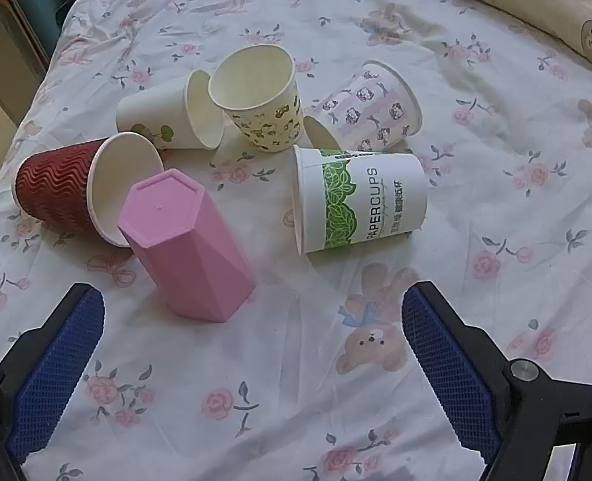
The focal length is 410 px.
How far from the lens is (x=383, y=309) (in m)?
0.253

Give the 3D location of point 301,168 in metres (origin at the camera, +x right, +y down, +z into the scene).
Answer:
(0.003, -0.042, 0.236)

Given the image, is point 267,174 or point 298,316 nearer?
point 298,316

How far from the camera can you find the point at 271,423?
0.221 meters

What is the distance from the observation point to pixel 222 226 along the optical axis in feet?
0.760

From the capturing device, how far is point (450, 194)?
29.3 centimetres

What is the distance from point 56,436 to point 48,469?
26 millimetres

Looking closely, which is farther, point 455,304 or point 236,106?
point 236,106

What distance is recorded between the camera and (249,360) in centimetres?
25.1

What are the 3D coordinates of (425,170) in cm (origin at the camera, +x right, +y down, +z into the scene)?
(10.3, -5.3, 30.9)

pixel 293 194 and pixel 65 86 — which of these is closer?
pixel 293 194

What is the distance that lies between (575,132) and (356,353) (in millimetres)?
260

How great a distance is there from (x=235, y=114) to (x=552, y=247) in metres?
0.251

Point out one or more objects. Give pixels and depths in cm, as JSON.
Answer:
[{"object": "green-printed cup", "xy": [362, 200], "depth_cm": 24.0}, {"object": "pink-patterned cup", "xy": [375, 110], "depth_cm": 27.6}, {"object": "flowered bedsheet", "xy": [568, 200], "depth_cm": 26.1}, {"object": "pink cup", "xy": [190, 253], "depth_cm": 21.0}, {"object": "yellow cup", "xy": [259, 100], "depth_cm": 28.8}]

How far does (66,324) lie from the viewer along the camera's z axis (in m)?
0.089

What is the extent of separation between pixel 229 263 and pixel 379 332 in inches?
3.94

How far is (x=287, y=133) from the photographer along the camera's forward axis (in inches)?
12.74

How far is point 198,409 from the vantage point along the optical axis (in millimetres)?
236
